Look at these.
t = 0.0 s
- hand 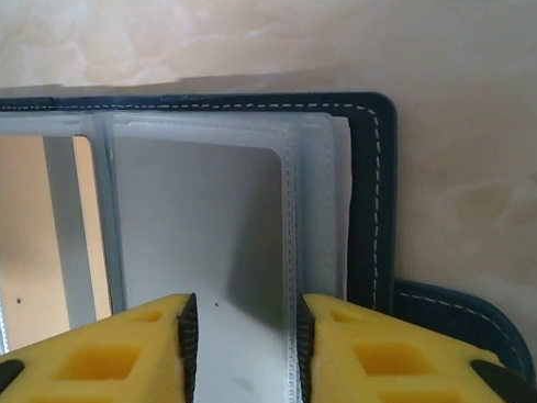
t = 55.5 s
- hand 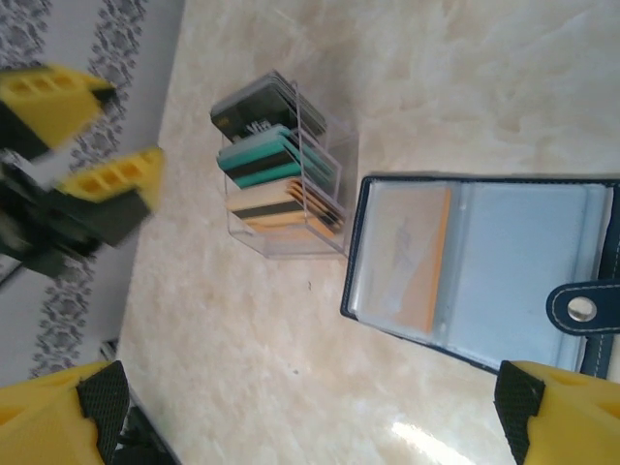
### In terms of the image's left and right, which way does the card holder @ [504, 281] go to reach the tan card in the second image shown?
Left

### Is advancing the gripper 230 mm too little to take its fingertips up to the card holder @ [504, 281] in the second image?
No

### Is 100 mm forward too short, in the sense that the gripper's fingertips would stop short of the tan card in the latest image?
Yes

